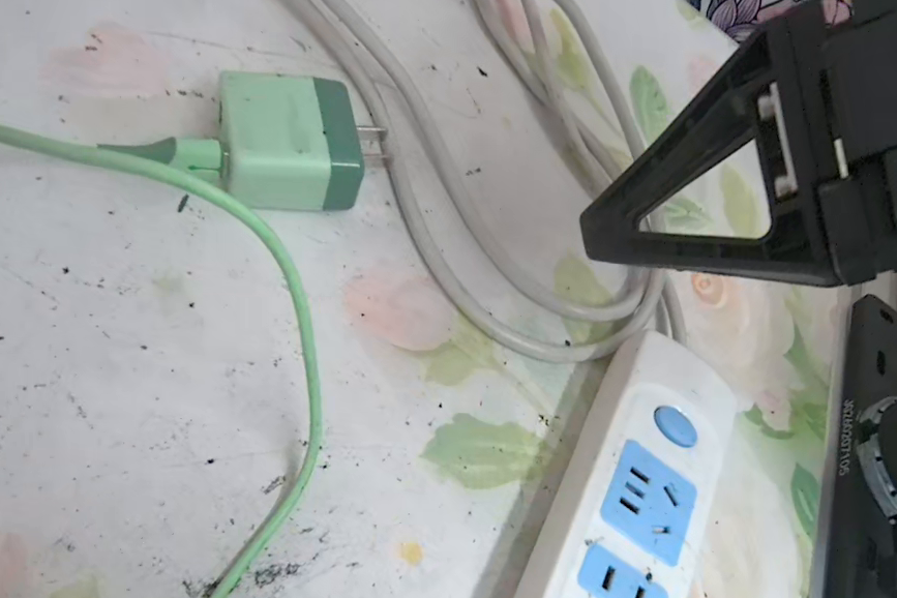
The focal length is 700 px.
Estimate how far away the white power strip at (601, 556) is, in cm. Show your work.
Actual size ≈ 5.5 cm
Opposite edges: (541, 532), (688, 593)
Size in the image = √((688 − 541)² + (593 − 532)²) = 159 px
Depth = focal length × actual size ÷ size in the image = 700 × 5.5 ÷ 159 = 24.2 cm
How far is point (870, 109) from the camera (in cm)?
15.6
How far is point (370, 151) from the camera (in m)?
0.291
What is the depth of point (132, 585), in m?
0.196
